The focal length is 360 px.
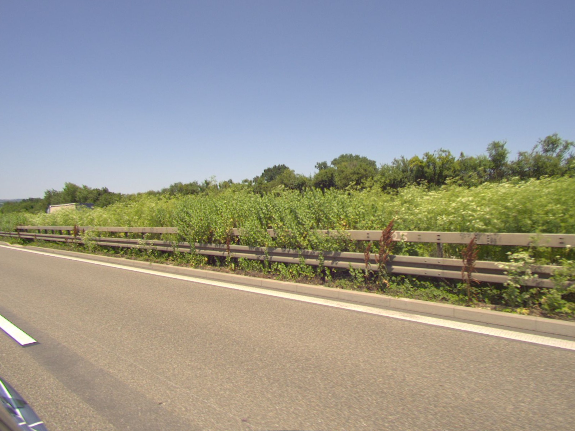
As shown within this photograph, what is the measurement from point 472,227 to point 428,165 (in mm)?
27230

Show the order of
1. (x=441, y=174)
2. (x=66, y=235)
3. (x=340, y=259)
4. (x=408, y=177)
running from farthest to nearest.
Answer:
(x=408, y=177) → (x=441, y=174) → (x=66, y=235) → (x=340, y=259)

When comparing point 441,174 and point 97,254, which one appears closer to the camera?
point 97,254

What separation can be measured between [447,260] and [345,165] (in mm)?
35096

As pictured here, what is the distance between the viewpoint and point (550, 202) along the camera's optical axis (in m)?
5.22

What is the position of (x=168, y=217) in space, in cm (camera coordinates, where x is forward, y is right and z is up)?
(1212, -401, -6)

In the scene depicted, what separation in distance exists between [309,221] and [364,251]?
4.57ft

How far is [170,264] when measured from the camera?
10983 mm

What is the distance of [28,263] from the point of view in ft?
43.2

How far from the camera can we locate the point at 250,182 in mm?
50111

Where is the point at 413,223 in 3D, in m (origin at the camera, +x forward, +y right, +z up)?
(6.94, 2.45, -0.15)

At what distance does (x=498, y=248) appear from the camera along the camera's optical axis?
19.2 ft

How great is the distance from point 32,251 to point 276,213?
15.8m

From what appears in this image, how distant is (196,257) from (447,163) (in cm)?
2679

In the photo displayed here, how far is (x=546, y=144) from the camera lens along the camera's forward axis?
27438mm

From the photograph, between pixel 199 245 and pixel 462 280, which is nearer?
pixel 462 280

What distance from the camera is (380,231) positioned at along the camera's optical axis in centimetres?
670

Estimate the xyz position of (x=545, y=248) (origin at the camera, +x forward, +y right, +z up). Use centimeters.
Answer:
(533, 386, -48)

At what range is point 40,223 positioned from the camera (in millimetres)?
22648

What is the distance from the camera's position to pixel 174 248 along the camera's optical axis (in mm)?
11134

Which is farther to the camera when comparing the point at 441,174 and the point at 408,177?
the point at 408,177

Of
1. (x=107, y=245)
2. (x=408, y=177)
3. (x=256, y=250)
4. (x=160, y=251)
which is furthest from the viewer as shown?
(x=408, y=177)

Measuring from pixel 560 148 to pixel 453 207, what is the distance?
2697cm
